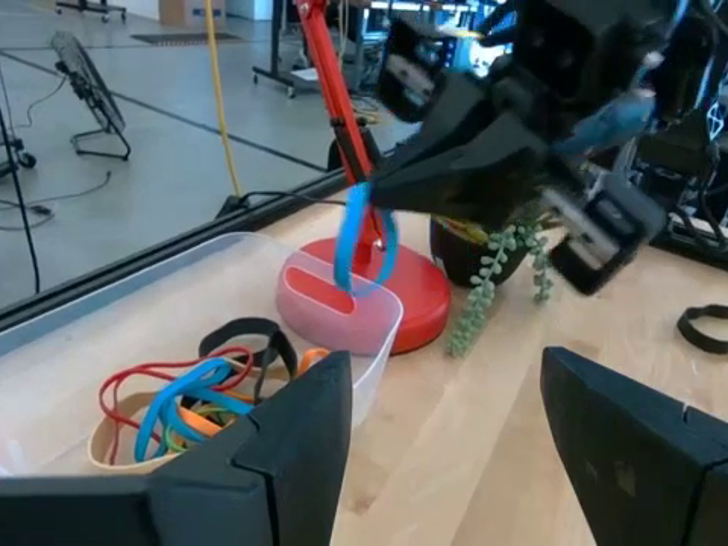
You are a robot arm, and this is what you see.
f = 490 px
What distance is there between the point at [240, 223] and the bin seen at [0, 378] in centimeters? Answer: 24.5
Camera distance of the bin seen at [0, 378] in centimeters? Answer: 31.9
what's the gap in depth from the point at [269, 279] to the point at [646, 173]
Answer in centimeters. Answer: 16.4
